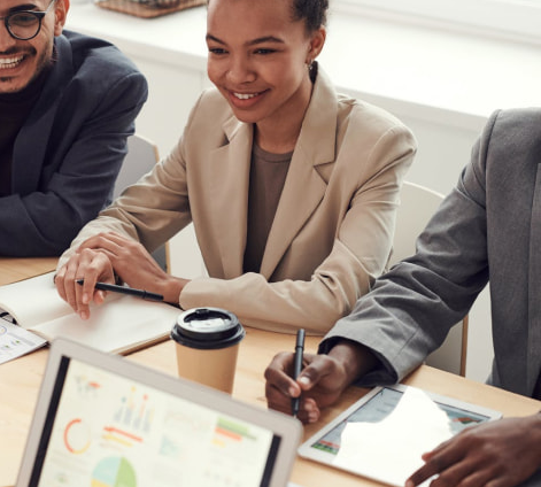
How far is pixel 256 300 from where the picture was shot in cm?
170

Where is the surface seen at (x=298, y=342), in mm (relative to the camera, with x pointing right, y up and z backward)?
(40, -143, -1469)

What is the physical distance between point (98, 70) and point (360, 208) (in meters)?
0.73

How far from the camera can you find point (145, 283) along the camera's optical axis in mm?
1817

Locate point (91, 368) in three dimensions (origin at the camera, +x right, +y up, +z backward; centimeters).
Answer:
(-18, -13, -106)

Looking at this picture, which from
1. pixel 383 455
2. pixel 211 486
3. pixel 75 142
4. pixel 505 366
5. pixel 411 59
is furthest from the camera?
pixel 411 59

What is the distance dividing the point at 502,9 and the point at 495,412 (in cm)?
195

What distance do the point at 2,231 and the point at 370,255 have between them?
74cm

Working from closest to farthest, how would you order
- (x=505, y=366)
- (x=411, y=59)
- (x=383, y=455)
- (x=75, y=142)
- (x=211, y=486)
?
1. (x=211, y=486)
2. (x=383, y=455)
3. (x=505, y=366)
4. (x=75, y=142)
5. (x=411, y=59)

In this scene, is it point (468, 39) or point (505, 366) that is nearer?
point (505, 366)

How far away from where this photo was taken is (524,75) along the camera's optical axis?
281 cm

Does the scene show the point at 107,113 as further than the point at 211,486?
Yes

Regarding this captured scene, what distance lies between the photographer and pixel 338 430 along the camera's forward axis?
1.37 meters

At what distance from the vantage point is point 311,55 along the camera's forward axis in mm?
1937

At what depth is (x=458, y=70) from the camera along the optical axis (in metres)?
2.88

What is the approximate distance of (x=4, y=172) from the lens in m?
2.26

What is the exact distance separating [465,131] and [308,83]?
803mm

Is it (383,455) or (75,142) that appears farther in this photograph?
(75,142)

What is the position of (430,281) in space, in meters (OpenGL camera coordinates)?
(0.27, -0.07, -1.72)

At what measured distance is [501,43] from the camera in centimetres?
312

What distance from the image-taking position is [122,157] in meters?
2.25

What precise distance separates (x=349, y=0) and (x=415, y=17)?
0.81ft

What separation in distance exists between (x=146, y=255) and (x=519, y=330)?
2.23ft
